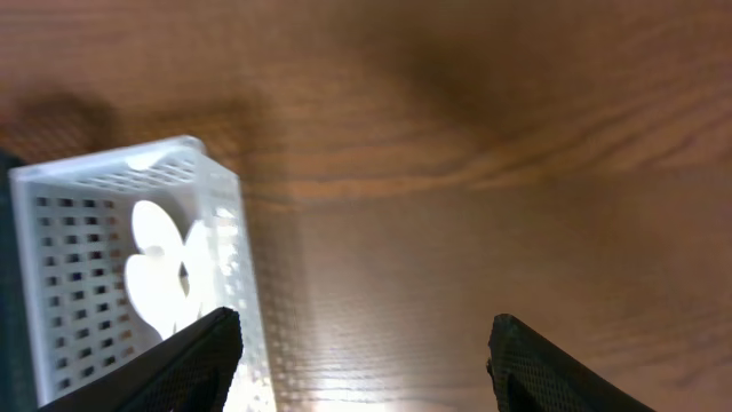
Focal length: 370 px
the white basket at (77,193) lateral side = left
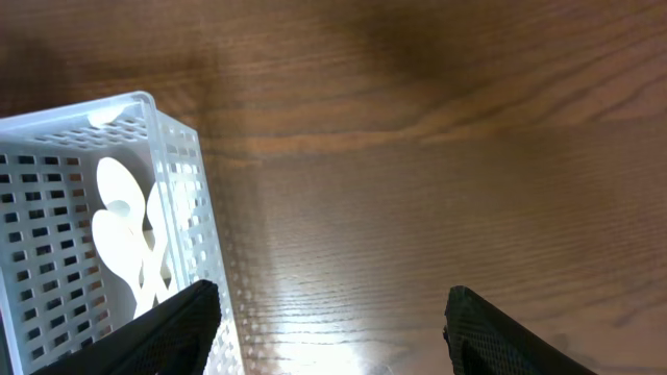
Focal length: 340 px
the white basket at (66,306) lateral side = left
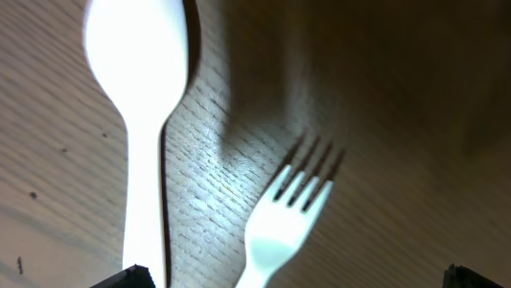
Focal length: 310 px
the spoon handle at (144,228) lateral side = left
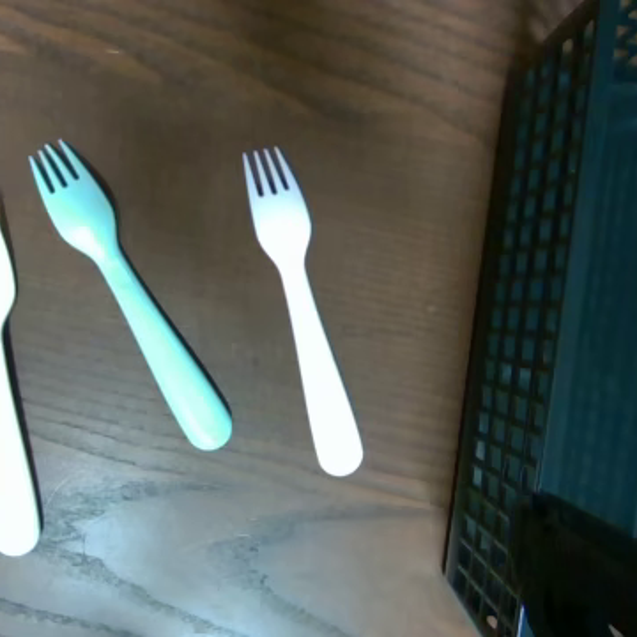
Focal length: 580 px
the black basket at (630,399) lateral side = right
